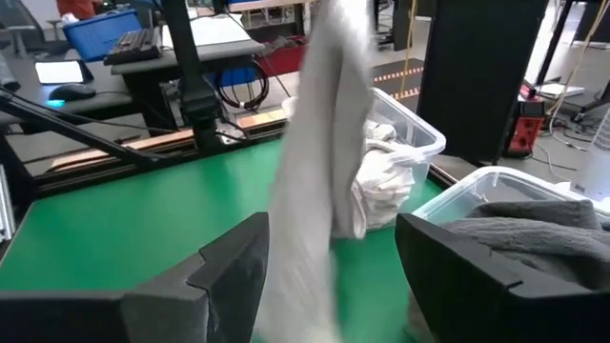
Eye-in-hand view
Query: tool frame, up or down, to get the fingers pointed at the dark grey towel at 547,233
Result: down
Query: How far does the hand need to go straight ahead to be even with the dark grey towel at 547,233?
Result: 117 millimetres
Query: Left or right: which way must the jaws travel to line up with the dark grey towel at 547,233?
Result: right
